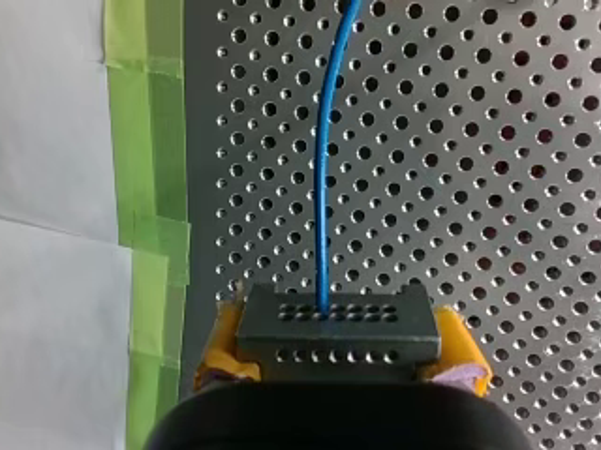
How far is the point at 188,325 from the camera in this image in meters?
0.405

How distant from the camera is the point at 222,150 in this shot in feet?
1.193

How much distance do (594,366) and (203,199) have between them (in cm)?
27.1

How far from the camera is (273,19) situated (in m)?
0.330

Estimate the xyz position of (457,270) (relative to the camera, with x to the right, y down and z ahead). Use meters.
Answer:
(0.098, 0.029, 0.347)

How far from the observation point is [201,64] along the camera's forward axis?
0.348 metres

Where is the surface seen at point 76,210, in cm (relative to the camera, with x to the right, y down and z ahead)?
(-15.4, -0.9, 40.0)

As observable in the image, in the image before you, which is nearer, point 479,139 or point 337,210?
point 479,139

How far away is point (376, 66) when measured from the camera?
32.4 cm

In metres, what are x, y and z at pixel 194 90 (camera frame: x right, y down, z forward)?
(-0.065, -0.082, 0.353)

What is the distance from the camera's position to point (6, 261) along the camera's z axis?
0.429 meters

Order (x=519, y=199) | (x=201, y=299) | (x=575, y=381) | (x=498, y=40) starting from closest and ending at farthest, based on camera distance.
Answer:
(x=498, y=40) < (x=519, y=199) < (x=575, y=381) < (x=201, y=299)

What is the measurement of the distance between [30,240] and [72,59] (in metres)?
0.136

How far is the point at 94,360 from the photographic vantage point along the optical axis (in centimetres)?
43.8

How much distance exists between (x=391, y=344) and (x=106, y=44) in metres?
0.311

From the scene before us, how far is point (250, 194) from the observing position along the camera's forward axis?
365 millimetres

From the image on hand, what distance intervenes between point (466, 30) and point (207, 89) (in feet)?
0.509

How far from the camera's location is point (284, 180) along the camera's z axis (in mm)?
356

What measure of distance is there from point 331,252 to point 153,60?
0.161 metres

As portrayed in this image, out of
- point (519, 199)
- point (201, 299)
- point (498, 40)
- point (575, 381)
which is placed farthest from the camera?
point (201, 299)

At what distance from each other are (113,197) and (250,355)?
0.297 m

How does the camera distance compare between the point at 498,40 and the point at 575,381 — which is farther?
the point at 575,381

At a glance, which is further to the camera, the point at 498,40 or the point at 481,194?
the point at 481,194
